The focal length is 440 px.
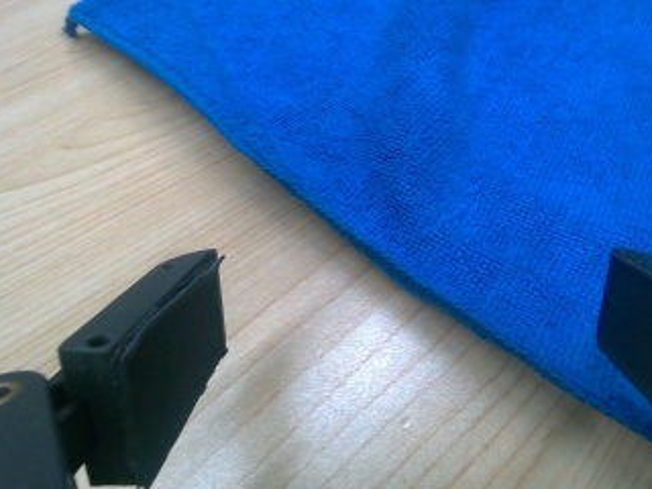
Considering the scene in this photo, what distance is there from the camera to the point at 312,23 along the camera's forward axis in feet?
0.602

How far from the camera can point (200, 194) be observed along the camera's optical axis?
0.152 m

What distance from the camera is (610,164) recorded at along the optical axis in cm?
13.8

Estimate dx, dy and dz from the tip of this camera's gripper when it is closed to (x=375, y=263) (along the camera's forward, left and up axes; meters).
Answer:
(0.020, 0.004, 0.002)

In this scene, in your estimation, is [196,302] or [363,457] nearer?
[196,302]

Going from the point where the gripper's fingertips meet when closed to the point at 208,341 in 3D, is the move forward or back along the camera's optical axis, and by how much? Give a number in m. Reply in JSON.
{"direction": "back", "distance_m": 0.026}

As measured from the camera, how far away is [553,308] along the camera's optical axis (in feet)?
0.380

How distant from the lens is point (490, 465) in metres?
0.103

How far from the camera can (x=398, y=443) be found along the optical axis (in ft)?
0.354

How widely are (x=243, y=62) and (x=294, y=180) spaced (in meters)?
0.064

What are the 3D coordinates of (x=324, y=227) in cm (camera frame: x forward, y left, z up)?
(14.1, 0.0, 0.5)

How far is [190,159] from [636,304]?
0.140 meters

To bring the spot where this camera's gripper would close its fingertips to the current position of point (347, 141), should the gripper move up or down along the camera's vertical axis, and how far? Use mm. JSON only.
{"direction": "up", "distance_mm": 43}

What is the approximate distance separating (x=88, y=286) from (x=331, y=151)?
0.283ft

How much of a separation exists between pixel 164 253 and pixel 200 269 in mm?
62

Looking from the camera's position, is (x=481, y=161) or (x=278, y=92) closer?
(x=481, y=161)

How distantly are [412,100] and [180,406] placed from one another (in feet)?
0.402

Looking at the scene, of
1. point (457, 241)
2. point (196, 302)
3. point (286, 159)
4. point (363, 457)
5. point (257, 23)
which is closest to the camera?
point (196, 302)

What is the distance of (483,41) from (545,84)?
3.1 centimetres

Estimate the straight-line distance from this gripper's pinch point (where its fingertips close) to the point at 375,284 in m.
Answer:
0.018

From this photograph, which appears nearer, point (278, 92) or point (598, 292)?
point (598, 292)

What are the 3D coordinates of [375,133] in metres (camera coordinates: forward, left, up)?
(0.150, -0.017, 0.038)

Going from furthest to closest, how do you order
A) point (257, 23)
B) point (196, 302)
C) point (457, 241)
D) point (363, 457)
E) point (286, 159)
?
1. point (257, 23)
2. point (286, 159)
3. point (457, 241)
4. point (363, 457)
5. point (196, 302)

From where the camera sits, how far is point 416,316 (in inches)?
4.84

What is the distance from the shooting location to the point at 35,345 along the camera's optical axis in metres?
0.131

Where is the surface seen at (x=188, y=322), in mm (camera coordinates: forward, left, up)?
(79, 24, -14)

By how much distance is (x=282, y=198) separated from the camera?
0.148 meters
